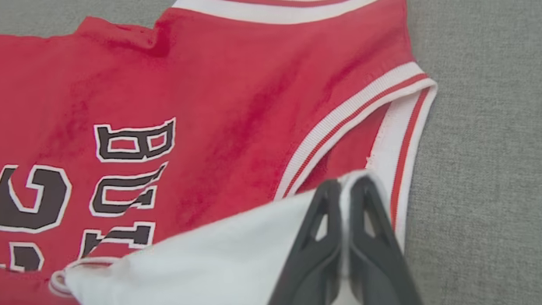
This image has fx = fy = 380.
<question>how far apart the surface at (5, 221) and the surface at (212, 53)
A. 3.4cm
B. 15.1cm
C. 7.1cm</question>
<answer>B</answer>
<question>Range to the surface at (352, 58)?
A. 31.5cm
B. 51.5cm
C. 84.2cm
D. 19.3cm</question>
<answer>D</answer>
<question>the depth at the surface at (424, 269)?
A. 28.7cm
B. 7.4cm
C. 14.6cm
D. 56.4cm</question>
<answer>C</answer>
